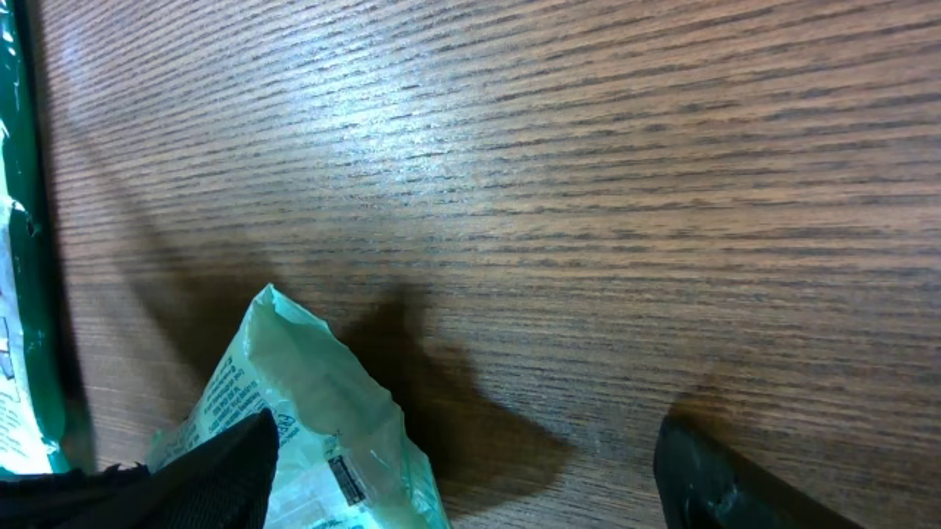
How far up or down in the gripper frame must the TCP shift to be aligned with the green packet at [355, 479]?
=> down by 1.3 cm
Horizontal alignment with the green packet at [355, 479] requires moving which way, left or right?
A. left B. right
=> A
